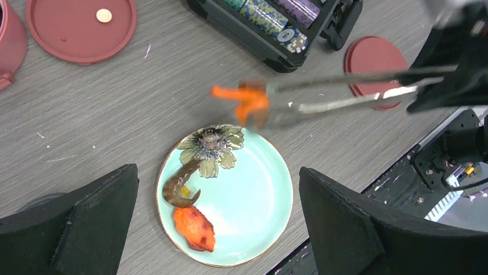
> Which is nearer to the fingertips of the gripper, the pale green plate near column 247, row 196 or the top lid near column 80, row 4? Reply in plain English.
Closer one's the pale green plate.
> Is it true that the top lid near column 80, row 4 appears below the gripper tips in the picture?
No.
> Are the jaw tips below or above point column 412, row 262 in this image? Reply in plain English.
In the image, the jaw tips are above point column 412, row 262.
